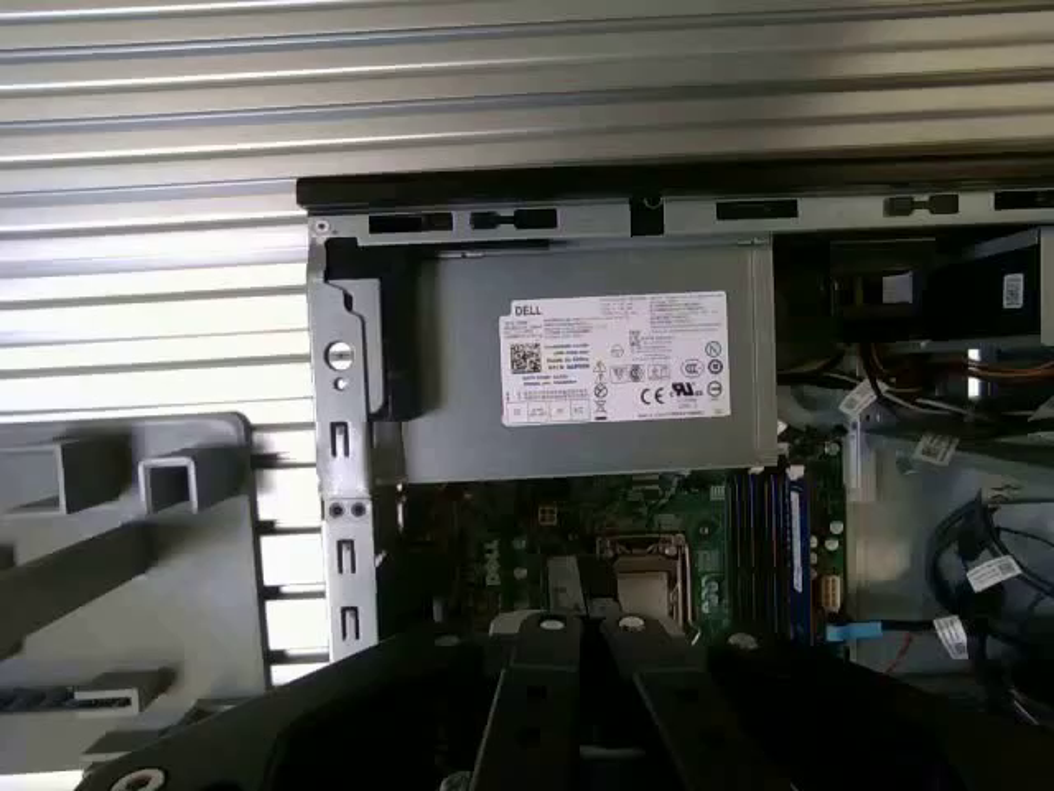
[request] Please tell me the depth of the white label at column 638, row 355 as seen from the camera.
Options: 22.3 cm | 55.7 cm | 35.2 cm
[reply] 22.3 cm
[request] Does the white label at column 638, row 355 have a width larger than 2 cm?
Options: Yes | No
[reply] Yes
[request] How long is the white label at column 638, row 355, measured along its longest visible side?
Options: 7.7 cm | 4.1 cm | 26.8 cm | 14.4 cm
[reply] 7.7 cm
